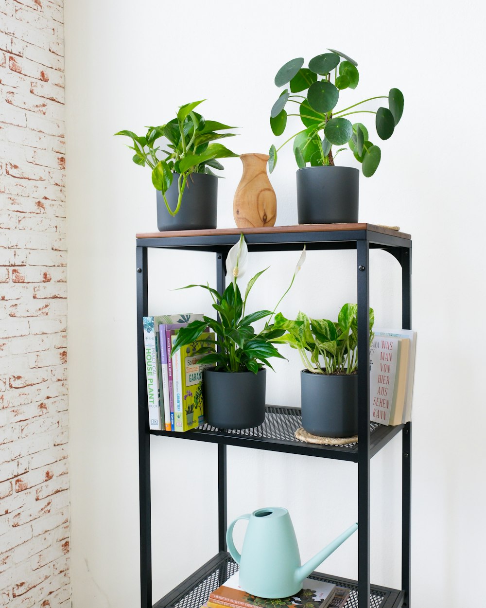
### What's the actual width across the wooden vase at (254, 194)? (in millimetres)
91

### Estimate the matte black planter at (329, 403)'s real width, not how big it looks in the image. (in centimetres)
12.3

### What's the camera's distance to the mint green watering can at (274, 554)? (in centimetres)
190.7

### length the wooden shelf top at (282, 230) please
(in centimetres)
55.4

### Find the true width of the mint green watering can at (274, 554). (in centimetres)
26.7

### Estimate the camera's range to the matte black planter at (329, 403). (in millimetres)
1833

